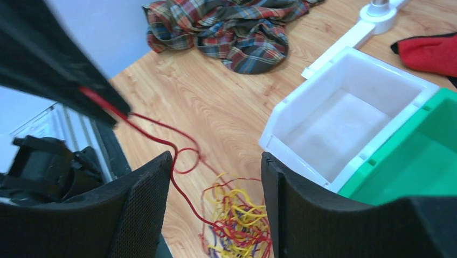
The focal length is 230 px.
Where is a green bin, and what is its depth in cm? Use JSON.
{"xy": [410, 169], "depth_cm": 29.1}
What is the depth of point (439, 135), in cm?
28.8
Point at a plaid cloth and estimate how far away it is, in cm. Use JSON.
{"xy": [234, 29], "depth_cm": 45.6}
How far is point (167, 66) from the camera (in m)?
0.53
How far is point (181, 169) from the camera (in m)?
0.39
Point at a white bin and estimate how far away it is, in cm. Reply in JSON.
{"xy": [335, 119], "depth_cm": 35.4}
